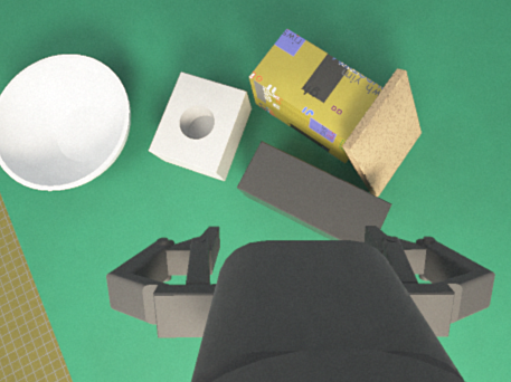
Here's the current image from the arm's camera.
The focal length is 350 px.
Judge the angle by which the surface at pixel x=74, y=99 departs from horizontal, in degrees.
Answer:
About 40 deg
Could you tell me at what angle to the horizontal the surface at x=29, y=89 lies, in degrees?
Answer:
About 60 deg
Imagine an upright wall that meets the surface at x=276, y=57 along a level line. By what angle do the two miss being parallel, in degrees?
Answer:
About 90 deg
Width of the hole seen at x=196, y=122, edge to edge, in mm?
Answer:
About 28 millimetres
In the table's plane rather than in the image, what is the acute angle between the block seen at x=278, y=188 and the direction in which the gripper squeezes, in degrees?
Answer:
About 28 deg
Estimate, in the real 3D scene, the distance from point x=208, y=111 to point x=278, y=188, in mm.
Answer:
About 90 millimetres
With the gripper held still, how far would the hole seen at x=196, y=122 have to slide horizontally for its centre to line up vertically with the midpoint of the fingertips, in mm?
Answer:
About 112 millimetres
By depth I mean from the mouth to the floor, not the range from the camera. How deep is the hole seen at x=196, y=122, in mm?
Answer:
About 23 millimetres
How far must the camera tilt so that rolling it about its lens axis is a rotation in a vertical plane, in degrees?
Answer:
About 80 deg
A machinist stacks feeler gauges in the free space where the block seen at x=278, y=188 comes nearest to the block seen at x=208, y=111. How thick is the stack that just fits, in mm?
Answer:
About 22 millimetres
